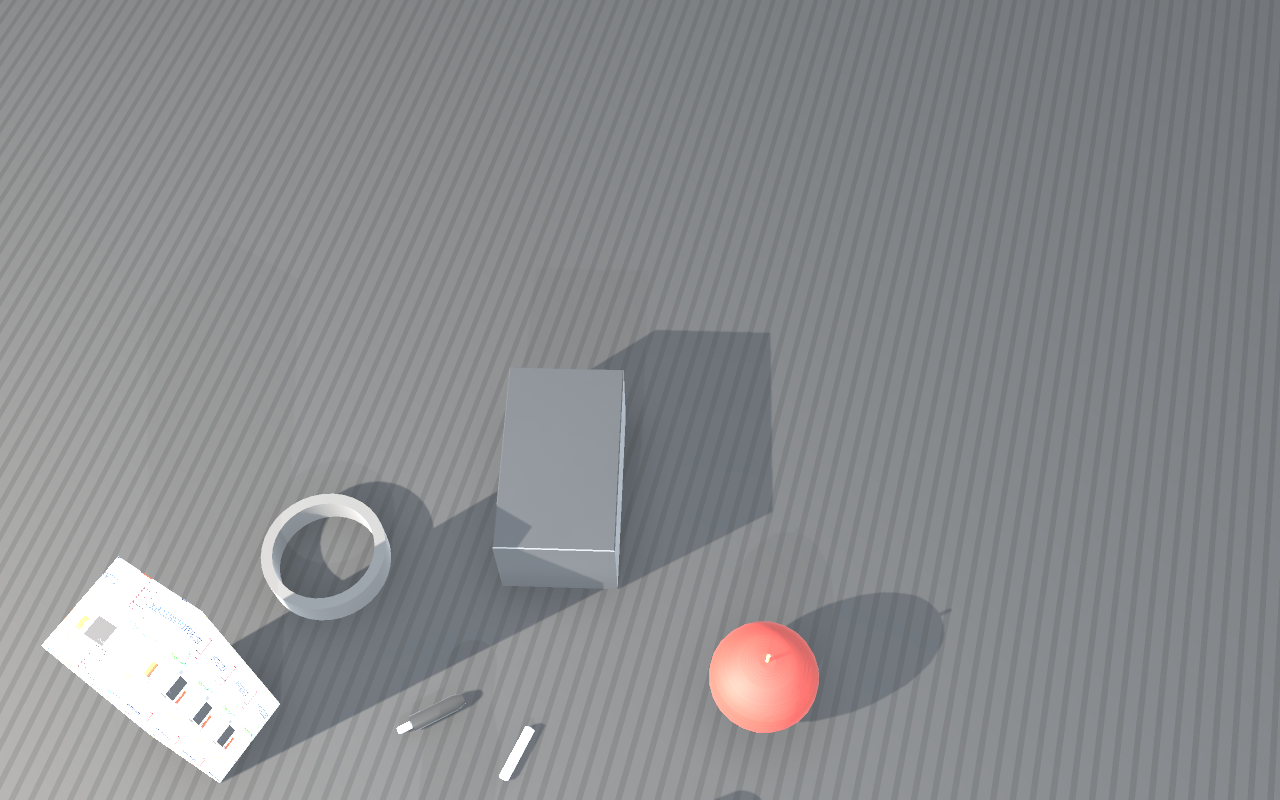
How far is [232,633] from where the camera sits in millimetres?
1004

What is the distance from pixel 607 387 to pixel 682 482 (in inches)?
4.06

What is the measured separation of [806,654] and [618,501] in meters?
0.175

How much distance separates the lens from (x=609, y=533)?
96.0 cm

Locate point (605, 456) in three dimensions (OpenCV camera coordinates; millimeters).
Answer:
(-25, 41, 989)

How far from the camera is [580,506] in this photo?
38.19 inches

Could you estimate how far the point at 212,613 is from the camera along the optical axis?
1012 millimetres

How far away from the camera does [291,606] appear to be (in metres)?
0.997

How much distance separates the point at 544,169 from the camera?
1.211m

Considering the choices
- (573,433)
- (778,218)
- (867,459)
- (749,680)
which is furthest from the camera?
(778,218)

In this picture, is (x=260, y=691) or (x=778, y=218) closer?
(x=260, y=691)

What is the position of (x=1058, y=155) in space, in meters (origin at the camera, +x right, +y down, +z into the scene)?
(0.374, -0.218, 1.212)

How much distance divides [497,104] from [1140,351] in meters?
0.605

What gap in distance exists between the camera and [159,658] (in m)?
0.794

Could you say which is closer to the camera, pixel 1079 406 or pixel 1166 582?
pixel 1166 582

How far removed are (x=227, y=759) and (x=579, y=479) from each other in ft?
1.024

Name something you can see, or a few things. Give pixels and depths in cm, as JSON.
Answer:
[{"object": "plug", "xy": [433, 713], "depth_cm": 96.2}]

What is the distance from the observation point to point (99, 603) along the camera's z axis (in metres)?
0.811
